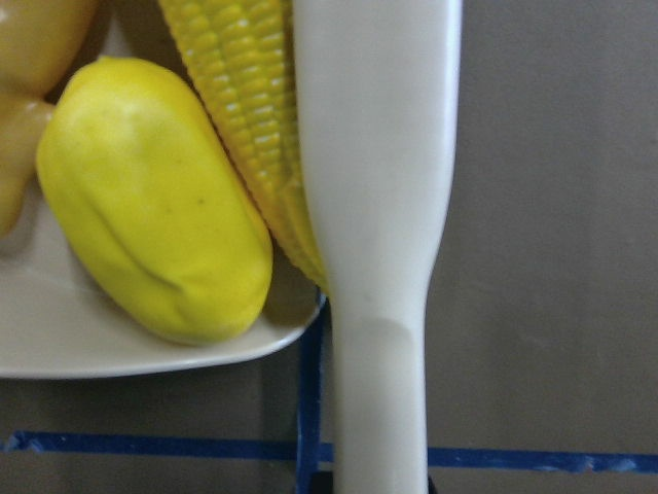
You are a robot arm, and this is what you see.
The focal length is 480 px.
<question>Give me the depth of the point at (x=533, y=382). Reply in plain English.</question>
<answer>The point at (x=533, y=382) has a depth from the camera of 8.1 inches.</answer>
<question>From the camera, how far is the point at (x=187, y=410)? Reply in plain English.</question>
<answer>The depth at the point at (x=187, y=410) is 8.2 inches.</answer>
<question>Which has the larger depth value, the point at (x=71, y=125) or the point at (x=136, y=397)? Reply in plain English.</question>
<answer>Between the point at (x=71, y=125) and the point at (x=136, y=397), the greater distance from the camera belongs to the point at (x=136, y=397).</answer>
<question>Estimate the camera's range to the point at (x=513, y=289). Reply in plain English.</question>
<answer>The point at (x=513, y=289) is at a depth of 7.7 inches.</answer>
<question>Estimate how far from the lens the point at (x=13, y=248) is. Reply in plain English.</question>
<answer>The camera is separated from the point at (x=13, y=248) by 7.4 inches.</answer>
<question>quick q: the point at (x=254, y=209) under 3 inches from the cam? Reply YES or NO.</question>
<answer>NO</answer>
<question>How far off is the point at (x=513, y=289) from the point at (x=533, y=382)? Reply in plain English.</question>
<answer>Measured in 3D, the distance from the point at (x=533, y=382) to the point at (x=513, y=289) is 1.7 inches.</answer>
